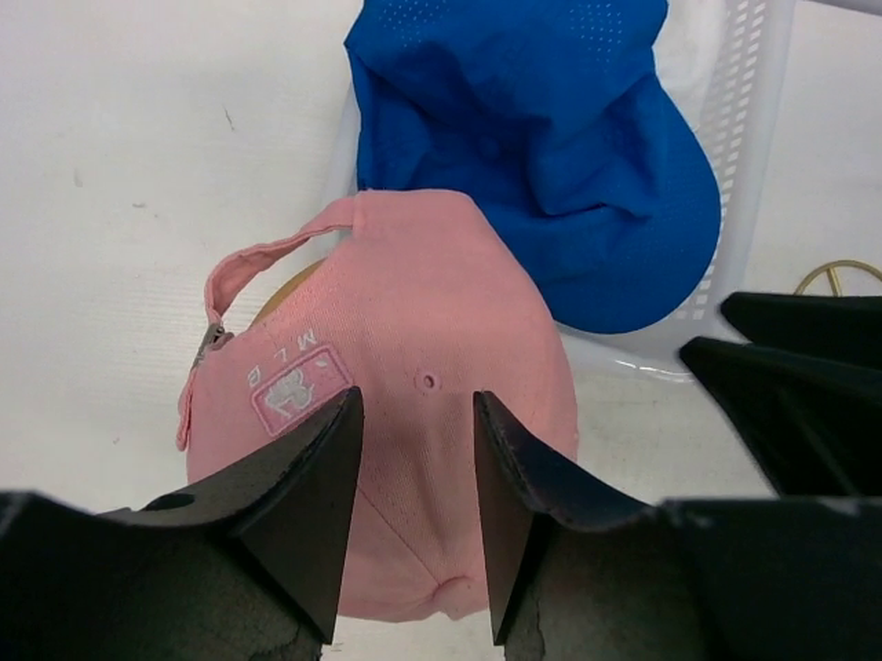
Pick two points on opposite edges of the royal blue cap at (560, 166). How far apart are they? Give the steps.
Actual span: about 20.9 cm
Opposite edges: (357, 166), (709, 166)
Span in pixels = 709 - 357 = 352 px
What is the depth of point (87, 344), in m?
0.36
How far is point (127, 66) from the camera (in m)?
0.37
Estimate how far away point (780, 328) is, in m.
0.23
